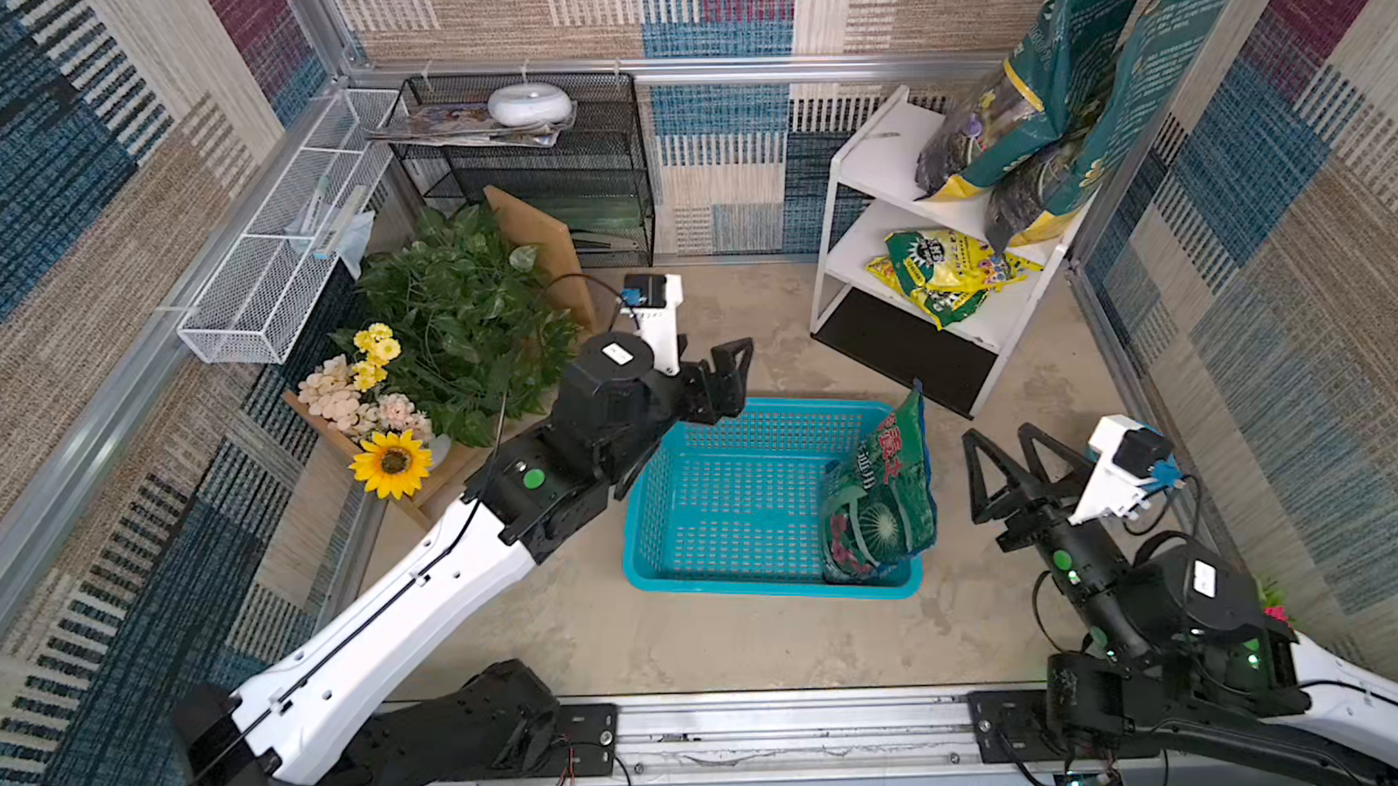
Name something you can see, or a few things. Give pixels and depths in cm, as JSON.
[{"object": "green yellow fertilizer bag", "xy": [947, 275], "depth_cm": 89.8}, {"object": "green leafy artificial plant", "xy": [465, 310], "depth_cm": 82.7}, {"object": "magazine on rack", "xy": [466, 123], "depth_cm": 91.2}, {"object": "white round device", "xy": [525, 103], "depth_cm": 90.4}, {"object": "small yellow flowers", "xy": [378, 343], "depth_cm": 71.3}, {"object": "black wire mesh rack", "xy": [593, 179], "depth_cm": 112.8}]
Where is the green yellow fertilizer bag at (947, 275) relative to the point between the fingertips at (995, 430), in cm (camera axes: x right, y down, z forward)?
4.2, -16.4, 27.6
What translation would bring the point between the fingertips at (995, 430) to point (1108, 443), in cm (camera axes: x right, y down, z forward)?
5.1, -0.6, -9.8
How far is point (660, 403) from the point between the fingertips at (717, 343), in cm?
13.5
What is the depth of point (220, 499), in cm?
72.7
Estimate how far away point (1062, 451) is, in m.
0.613
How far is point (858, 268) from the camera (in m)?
0.978
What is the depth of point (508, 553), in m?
0.454
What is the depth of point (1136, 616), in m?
0.473
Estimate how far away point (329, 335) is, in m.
0.761
